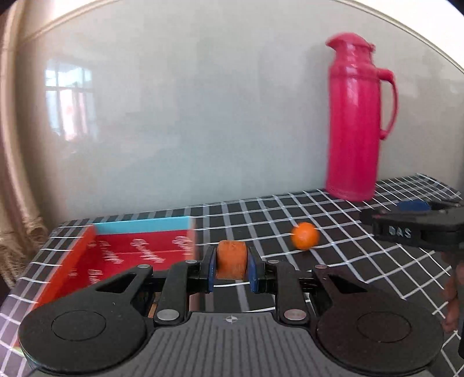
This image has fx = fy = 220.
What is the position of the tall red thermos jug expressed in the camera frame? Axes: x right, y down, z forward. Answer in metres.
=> [0.271, -0.145, 0.398]
